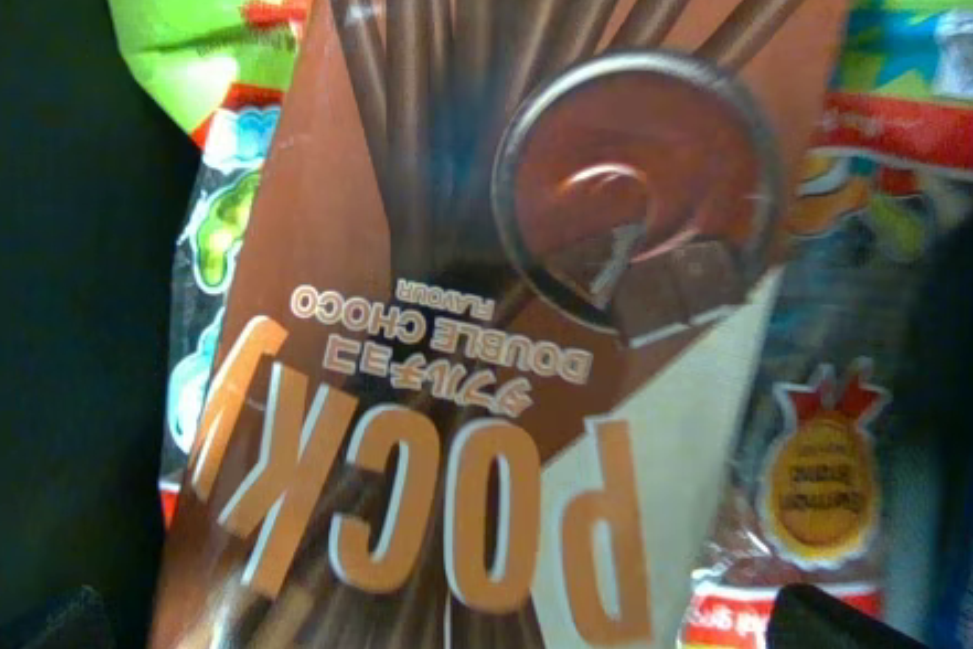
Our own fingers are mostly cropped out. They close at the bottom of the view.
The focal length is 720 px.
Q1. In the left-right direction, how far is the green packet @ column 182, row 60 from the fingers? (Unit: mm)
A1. Left by 42 mm.

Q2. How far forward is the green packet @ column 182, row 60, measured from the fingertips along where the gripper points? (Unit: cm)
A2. About 6 cm.

